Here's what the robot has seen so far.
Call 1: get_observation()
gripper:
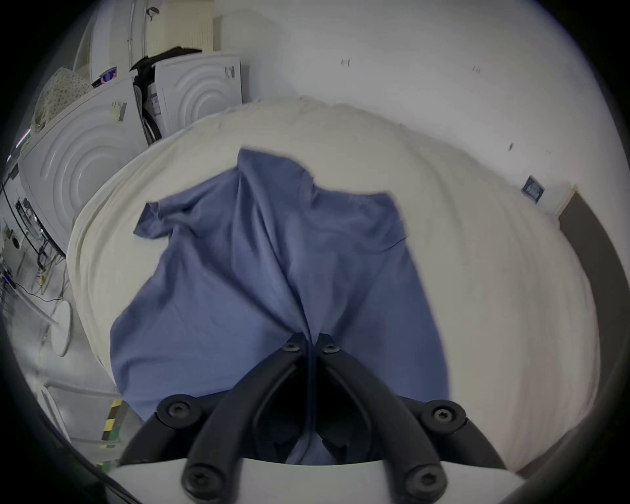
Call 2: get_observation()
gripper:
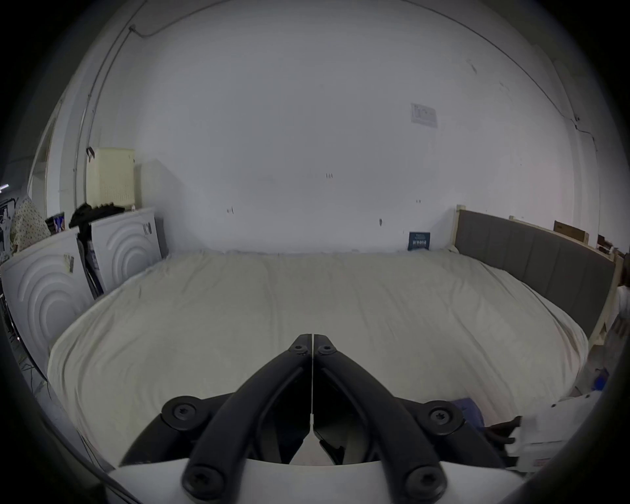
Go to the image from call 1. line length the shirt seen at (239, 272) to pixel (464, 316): 0.244 m
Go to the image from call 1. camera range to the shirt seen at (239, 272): 0.165 m
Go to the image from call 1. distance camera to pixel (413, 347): 0.138 m
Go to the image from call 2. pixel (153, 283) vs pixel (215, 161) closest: Pixel (153, 283)
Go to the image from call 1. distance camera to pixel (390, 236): 0.204 m
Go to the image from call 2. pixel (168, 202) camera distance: 1.096 m
